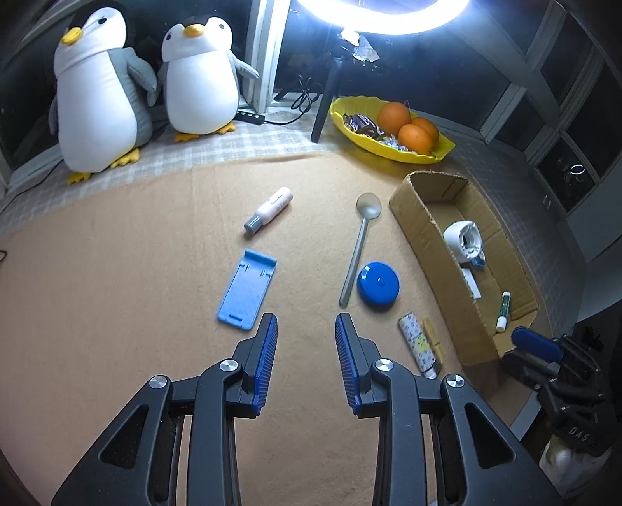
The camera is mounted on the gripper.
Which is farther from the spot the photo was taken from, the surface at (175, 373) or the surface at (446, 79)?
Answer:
the surface at (446, 79)
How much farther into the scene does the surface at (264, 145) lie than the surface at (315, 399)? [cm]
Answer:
15.5 centimeters
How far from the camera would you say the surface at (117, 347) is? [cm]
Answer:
17.0 centimeters
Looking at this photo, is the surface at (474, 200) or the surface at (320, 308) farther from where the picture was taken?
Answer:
the surface at (474, 200)
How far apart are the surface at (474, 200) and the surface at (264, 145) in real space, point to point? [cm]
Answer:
36.4 centimeters
